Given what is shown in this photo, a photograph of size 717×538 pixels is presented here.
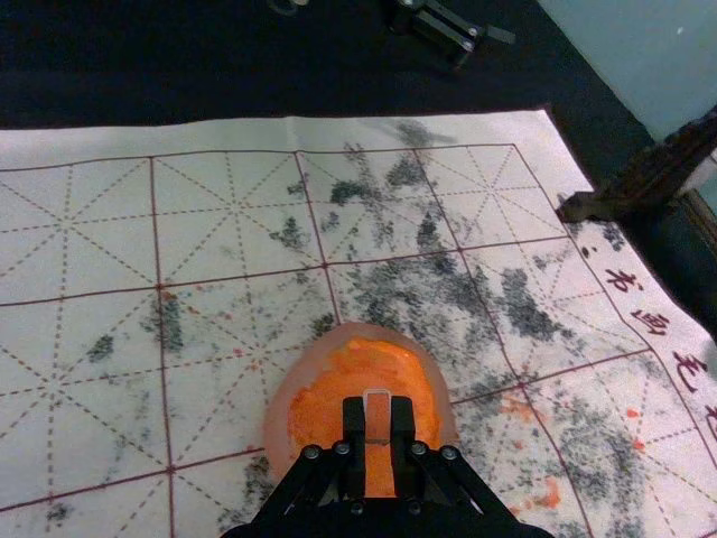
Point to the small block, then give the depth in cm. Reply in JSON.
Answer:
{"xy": [378, 420], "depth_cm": 15.0}

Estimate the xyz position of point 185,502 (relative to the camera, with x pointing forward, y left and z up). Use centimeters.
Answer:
(20.0, 7.8, -10.7)

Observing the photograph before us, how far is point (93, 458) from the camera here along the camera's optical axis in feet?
0.664

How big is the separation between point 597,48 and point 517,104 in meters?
0.152

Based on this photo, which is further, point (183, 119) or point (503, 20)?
point (503, 20)

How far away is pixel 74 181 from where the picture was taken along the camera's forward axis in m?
0.278

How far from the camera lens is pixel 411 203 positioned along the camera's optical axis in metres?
0.325

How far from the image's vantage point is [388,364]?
0.240m

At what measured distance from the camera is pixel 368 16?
0.447 meters

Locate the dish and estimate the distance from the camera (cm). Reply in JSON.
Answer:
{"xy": [281, 421], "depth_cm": 21.0}

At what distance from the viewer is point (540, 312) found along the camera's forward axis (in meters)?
0.296

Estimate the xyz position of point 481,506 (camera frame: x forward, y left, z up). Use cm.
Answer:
(11.1, -3.2, -6.0)

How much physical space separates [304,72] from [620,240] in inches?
11.61

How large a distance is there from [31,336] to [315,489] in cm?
19.0

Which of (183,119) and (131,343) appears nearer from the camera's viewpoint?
(131,343)

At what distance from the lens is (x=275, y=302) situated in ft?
0.858

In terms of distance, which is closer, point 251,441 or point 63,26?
point 251,441

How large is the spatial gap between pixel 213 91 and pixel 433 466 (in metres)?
0.322

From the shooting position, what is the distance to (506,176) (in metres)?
0.361
